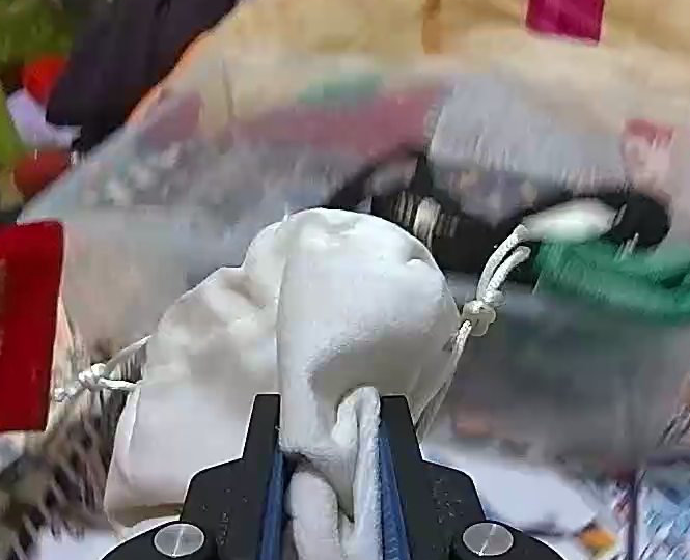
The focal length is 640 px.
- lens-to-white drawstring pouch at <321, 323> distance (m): 0.118
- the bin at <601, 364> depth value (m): 0.177
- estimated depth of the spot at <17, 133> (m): 1.024
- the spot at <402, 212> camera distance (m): 0.210
